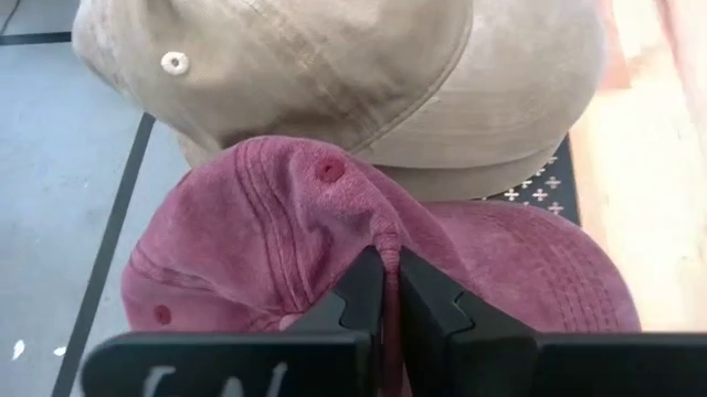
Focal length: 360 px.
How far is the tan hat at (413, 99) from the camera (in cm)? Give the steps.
Real size ≈ 21.2 cm
Opposite edges: (135, 99), (589, 99)
Apparent size = 589 − 135 = 454 px
Depth = focal length × real size ÷ apparent size = 360 × 21.2 ÷ 454 = 16.8 cm
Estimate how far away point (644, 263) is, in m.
0.309
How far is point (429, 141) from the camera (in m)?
0.177
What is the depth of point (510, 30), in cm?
17.4
